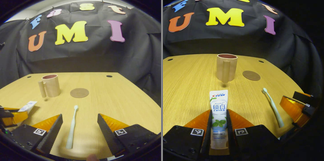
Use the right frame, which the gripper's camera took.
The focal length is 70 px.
larger camera distance the spot at pixel column 258, row 87 or the pale toothbrush at column 273, row 105 = spot at pixel column 258, row 87
est. distance the wooden table at column 167, row 89 to the white toothpaste tube at column 218, row 105 (inches) = 7.8
range the round brown coaster at column 251, row 75 to the beige cup at column 226, row 66 (inches) = 6.5
less depth (the round brown coaster at column 251, row 75 vs the wooden table at column 167, row 89) = wooden table
